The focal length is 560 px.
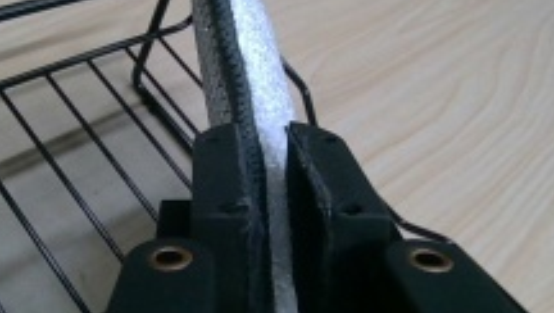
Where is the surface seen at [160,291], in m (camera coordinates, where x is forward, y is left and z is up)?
(0.064, 0.014, -0.016)

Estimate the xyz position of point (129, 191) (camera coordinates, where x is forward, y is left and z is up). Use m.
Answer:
(0.214, 0.058, -0.014)

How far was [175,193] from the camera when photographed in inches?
8.77

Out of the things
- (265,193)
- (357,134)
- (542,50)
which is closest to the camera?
(265,193)

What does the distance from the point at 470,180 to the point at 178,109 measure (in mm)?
164

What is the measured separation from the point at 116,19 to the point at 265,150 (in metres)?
0.181

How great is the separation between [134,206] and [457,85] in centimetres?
23.2

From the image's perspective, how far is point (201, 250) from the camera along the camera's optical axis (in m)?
0.072

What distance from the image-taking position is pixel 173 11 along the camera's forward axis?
28.3 centimetres

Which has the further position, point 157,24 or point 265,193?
point 157,24

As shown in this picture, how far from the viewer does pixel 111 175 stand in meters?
0.214

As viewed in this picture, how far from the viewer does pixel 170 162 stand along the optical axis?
0.749 feet

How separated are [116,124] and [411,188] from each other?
149 mm

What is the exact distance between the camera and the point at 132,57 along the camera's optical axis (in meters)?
0.229

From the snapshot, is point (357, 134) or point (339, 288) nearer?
point (339, 288)

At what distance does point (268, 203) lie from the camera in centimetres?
10.0

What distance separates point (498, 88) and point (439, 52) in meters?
0.046

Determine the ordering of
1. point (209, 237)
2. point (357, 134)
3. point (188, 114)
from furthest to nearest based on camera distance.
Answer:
point (357, 134)
point (188, 114)
point (209, 237)

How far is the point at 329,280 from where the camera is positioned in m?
0.080

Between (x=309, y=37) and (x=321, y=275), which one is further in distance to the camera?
(x=309, y=37)

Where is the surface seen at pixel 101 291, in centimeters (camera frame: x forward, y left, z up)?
(18.8, 6.1, -4.6)

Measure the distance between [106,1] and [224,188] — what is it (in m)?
0.211

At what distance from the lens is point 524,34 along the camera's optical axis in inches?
17.47
